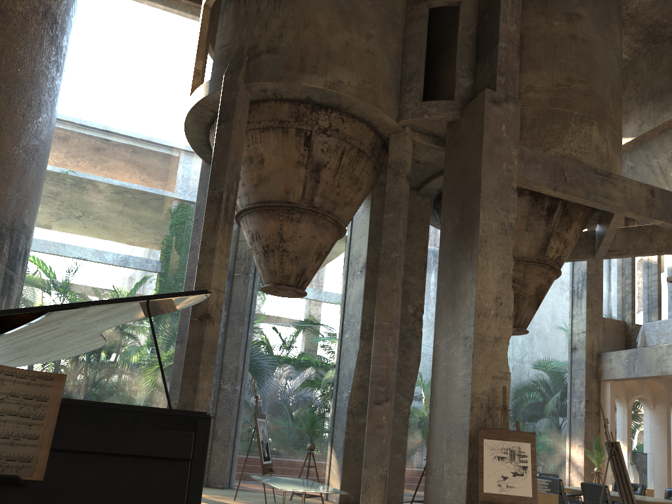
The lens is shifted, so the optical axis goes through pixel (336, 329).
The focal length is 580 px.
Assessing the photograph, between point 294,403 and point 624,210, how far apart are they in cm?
3504

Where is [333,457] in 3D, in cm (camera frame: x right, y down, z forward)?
(-5, 252, 1143)

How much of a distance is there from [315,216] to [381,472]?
13.9ft

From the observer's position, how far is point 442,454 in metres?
8.10

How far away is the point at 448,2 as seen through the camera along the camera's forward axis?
950 cm

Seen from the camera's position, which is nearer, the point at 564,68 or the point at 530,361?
the point at 564,68

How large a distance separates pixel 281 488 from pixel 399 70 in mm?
6877

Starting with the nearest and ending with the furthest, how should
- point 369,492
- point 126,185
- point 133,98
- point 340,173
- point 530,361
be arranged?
1. point 369,492
2. point 340,173
3. point 133,98
4. point 126,185
5. point 530,361

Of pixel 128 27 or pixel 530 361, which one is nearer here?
pixel 128 27

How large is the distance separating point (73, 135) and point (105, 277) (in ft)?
83.7

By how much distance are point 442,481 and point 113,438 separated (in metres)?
7.24

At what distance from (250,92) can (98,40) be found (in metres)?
20.5

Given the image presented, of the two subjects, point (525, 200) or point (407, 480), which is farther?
point (407, 480)

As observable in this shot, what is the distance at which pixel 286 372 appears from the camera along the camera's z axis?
1757 inches

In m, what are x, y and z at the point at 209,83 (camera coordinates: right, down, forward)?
(-2.01, -3.90, 9.13)

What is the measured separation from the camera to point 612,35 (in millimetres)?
11163

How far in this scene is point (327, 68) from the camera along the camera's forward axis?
8687 mm

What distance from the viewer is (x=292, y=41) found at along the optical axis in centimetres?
870

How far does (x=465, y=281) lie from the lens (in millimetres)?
8219

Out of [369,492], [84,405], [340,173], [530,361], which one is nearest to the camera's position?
[84,405]

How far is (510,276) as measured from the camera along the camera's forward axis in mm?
8162

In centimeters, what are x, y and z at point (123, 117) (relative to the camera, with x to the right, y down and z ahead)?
(-932, -928, 2523)

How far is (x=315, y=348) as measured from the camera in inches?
2114
